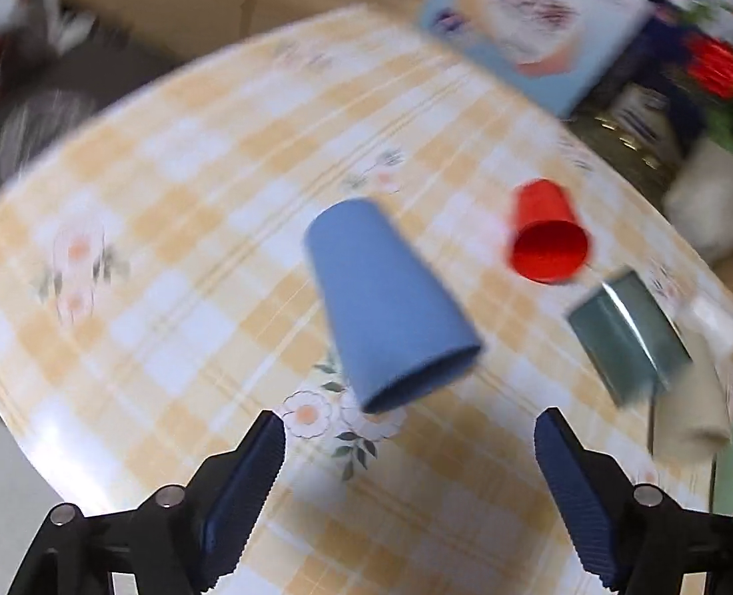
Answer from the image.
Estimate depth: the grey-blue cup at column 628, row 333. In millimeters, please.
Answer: ~249 millimeters.
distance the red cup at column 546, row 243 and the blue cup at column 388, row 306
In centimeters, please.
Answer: ~19.8 centimeters.
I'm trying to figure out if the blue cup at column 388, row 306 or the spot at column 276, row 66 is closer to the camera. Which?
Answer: The blue cup at column 388, row 306.
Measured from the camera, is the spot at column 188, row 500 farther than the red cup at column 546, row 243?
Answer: No.
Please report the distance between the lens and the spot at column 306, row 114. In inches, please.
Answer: ~13.0 inches.
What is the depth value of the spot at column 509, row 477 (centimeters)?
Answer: ~23.2 centimeters.
